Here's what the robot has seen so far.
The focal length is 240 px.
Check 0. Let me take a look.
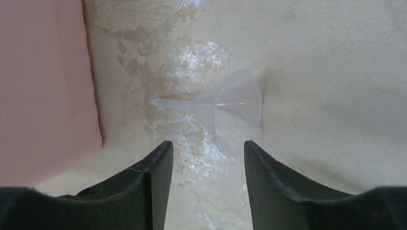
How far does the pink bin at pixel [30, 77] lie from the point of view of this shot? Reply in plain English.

Looks like 210 millimeters.

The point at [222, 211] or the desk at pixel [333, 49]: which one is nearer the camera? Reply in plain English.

The desk at pixel [333, 49], by the look of it.

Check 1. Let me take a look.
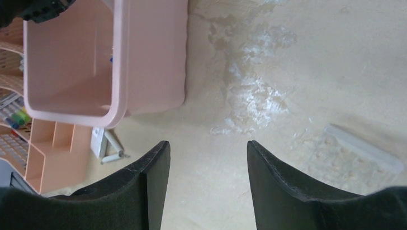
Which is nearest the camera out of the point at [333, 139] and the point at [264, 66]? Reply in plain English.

The point at [333, 139] is closest.

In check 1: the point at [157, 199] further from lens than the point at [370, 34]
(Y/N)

N.

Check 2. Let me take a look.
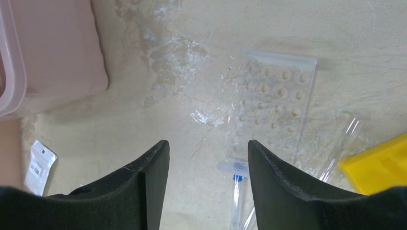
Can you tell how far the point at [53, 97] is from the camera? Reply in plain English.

About 283 millimeters.

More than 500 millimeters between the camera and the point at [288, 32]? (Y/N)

N.

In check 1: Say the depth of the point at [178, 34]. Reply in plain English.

Around 350 millimeters.

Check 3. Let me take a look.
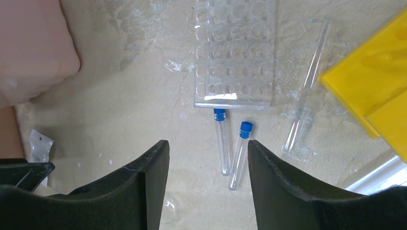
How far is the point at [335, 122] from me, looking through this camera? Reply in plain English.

Roughly 237 millimeters from the viewpoint.

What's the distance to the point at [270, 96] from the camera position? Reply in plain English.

Looks like 259 millimeters.

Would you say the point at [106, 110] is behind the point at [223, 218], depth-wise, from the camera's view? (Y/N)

Y.

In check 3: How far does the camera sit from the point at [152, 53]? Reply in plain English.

About 315 millimeters.

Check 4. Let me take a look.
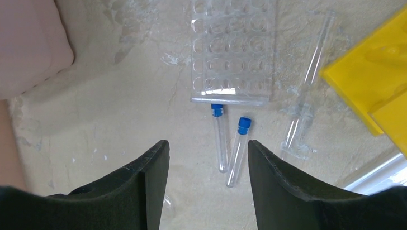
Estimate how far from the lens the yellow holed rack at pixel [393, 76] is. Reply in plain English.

I'd say 194 millimeters.

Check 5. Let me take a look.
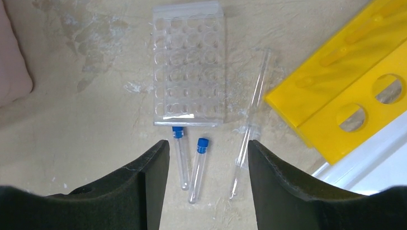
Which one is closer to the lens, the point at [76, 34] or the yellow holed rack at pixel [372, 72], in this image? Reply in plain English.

The yellow holed rack at pixel [372, 72], by the look of it.

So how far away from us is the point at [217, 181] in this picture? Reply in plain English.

Maybe 299 millimeters.

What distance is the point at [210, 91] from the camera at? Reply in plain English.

Maybe 294 millimeters.

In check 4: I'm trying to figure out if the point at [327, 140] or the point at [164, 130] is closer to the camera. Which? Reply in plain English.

The point at [327, 140] sits closer.

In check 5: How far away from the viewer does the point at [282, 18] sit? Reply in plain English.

I'd estimate 269 millimeters.

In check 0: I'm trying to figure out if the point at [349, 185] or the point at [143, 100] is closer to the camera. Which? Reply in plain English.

The point at [349, 185], it seems.

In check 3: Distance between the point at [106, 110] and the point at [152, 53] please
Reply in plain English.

Around 117 millimeters, point to point.

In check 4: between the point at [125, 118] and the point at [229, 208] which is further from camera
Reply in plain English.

It would be the point at [125, 118].

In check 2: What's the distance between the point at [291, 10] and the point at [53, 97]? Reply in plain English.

285 millimeters or so.

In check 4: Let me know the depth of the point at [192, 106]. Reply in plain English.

Depth: 291 millimeters.

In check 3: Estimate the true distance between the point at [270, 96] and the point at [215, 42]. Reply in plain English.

The distance is about 87 millimeters.

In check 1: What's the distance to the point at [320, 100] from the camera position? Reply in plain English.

The point at [320, 100] sits about 276 millimeters away.

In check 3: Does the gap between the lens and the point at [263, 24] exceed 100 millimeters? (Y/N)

Y.

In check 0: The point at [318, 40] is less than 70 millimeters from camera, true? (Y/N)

N.

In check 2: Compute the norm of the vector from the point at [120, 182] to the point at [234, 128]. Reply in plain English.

Roughly 221 millimeters in a straight line.

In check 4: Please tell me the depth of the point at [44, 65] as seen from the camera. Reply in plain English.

Its depth is about 320 millimeters.

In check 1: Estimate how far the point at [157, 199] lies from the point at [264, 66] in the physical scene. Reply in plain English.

Roughly 244 millimeters.

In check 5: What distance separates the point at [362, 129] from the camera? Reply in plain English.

The point at [362, 129] sits about 175 millimeters away.

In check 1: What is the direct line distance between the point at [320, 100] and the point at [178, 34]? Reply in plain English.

211 millimeters

